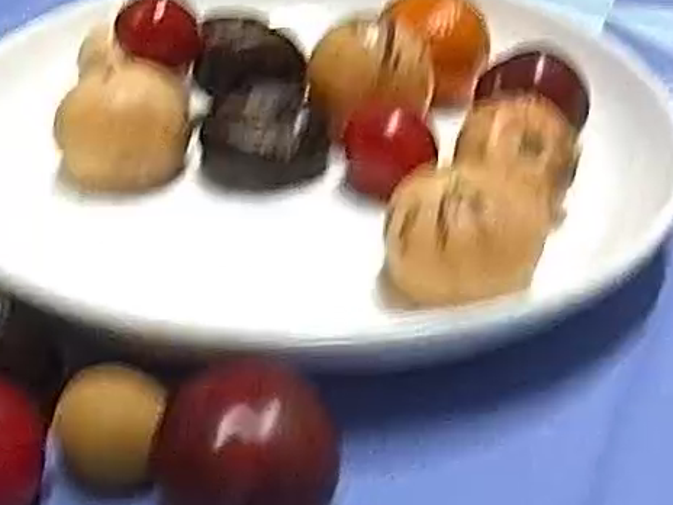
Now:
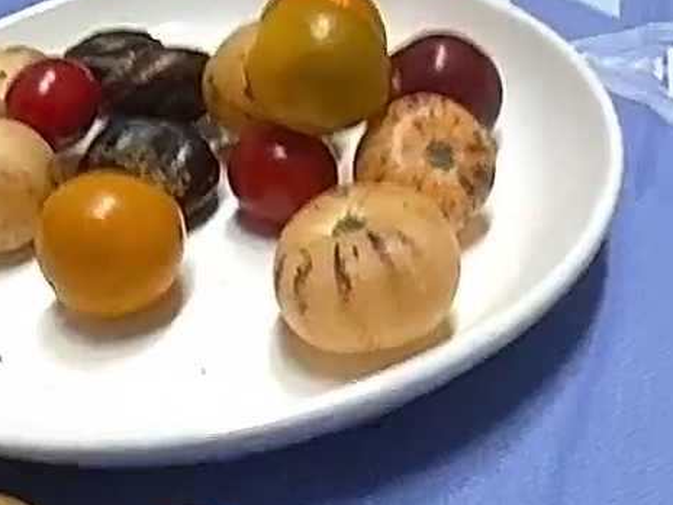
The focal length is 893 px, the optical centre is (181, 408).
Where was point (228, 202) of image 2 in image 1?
[338, 163]
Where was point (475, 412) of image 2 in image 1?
[539, 370]
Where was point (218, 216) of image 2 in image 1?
[328, 174]
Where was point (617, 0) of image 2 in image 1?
out of view
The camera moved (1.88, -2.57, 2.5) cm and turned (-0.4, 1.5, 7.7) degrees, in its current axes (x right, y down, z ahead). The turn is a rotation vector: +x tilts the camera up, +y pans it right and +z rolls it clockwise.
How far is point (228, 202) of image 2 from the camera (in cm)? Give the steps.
In image 1: (338, 163)
Lens distortion: too large to triangulate
Depth ≈ 26.8 cm
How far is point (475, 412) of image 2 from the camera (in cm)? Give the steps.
In image 1: (539, 370)
Lens distortion: too large to triangulate
Depth ≈ 20.3 cm
